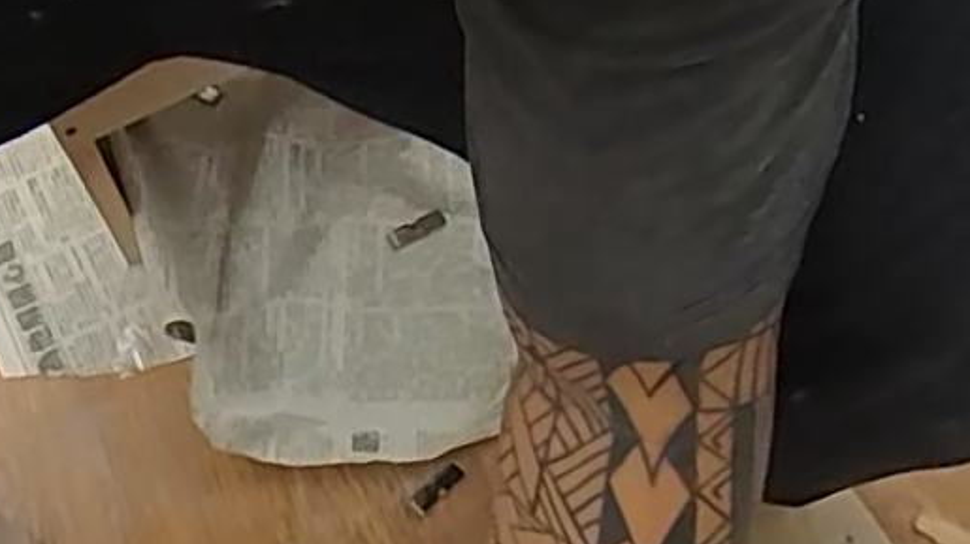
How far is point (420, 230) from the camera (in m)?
0.87
